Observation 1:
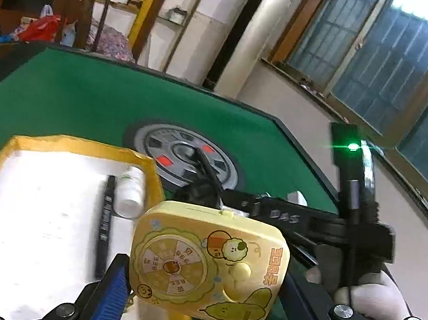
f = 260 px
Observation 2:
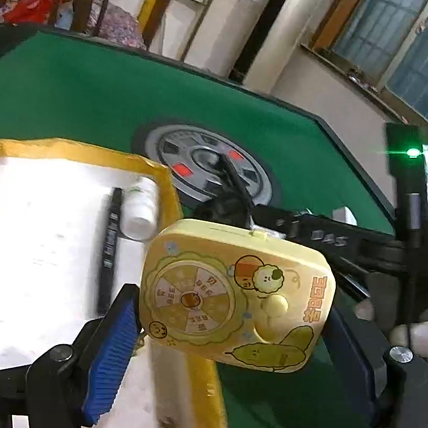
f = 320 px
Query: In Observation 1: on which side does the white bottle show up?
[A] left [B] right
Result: [A]
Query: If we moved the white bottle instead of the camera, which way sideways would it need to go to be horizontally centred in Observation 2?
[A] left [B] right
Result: [B]
